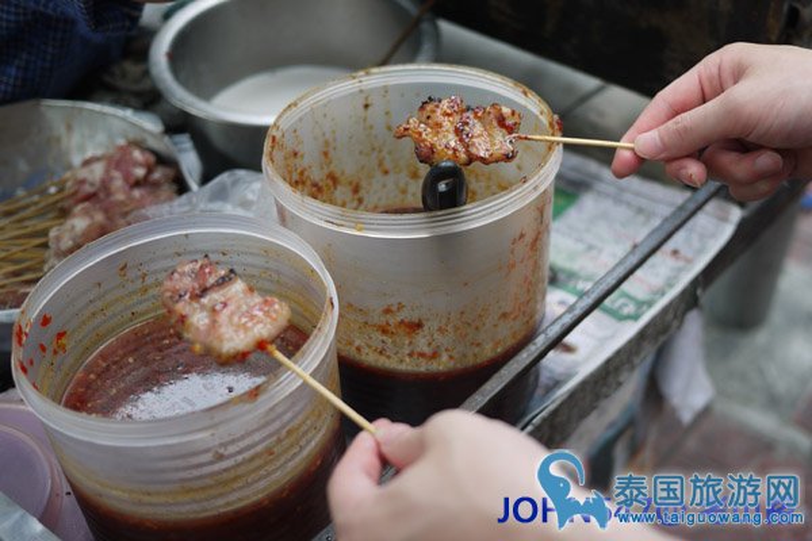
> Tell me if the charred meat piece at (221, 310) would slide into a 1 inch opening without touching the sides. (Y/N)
N
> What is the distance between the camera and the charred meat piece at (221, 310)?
approx. 24.2 inches
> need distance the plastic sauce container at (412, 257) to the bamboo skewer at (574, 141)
approx. 4.3 inches
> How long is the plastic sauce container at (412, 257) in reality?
approx. 8.4 inches
